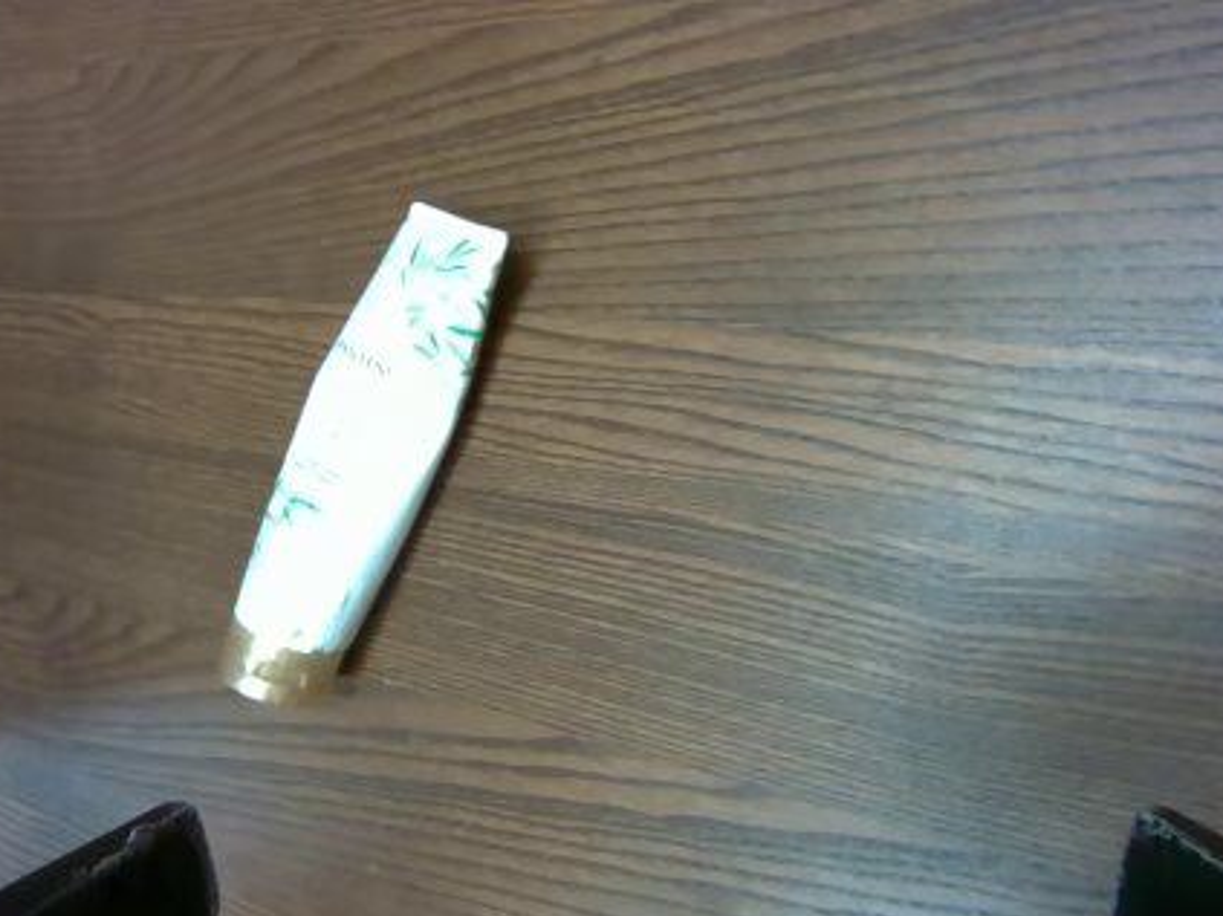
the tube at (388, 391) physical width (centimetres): 6
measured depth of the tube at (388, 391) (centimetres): 37
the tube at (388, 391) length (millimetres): 210
